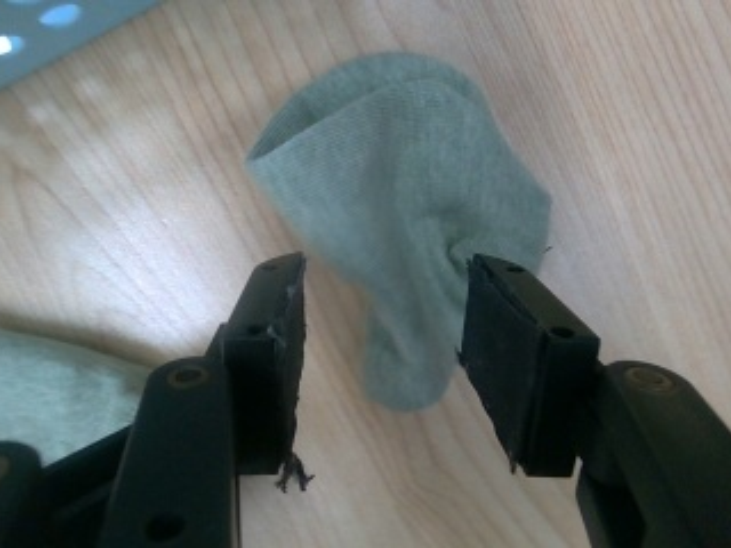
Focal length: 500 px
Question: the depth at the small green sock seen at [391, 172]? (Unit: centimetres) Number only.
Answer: 13.3

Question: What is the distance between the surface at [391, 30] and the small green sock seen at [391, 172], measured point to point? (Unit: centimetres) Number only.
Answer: 4.4

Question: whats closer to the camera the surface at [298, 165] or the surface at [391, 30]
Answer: surface at [298, 165]

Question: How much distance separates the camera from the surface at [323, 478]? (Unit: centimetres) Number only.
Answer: 15.9

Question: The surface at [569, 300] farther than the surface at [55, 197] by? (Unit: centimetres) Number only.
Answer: 2.9

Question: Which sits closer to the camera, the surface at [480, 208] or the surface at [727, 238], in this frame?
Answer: surface at [480, 208]

